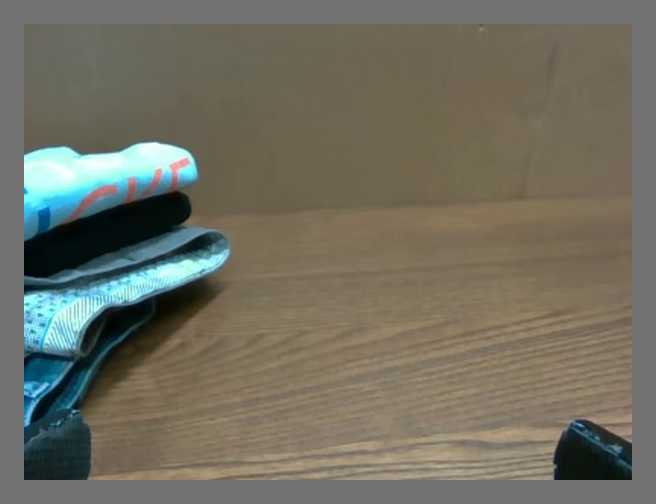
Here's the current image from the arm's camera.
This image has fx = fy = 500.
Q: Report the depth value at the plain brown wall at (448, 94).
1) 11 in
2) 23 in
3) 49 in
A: 2
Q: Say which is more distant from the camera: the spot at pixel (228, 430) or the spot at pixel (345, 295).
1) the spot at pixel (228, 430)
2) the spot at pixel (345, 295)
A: 2
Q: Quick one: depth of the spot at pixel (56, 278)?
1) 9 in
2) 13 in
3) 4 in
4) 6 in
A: 2
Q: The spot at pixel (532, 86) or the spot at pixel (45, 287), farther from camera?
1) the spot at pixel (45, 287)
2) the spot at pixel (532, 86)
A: 2
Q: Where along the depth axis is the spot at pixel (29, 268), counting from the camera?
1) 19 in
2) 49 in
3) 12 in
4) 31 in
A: 3
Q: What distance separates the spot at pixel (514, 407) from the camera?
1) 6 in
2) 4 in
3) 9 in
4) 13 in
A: 4
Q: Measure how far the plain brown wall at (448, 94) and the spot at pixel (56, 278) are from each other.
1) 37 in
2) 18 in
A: 2
